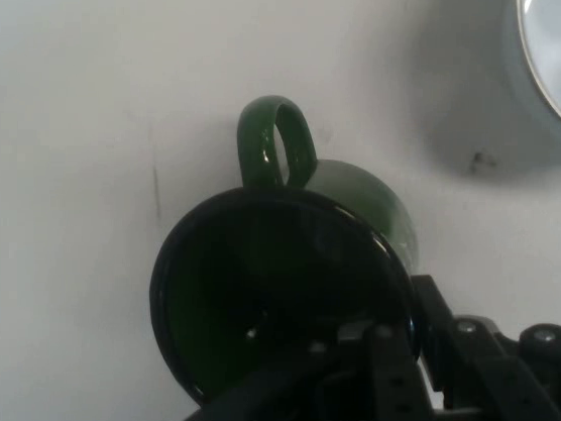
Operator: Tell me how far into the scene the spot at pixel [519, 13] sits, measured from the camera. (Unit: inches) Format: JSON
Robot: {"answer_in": 6.7}
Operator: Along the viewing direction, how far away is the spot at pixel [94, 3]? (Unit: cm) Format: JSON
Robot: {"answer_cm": 29.0}
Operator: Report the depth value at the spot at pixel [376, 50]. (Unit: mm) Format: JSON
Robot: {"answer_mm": 267}
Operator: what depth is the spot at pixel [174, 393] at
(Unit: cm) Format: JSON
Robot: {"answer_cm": 30.9}
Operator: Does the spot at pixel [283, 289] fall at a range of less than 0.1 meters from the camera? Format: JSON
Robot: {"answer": false}
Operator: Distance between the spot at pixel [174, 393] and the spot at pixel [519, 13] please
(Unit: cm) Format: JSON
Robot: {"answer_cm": 23.5}
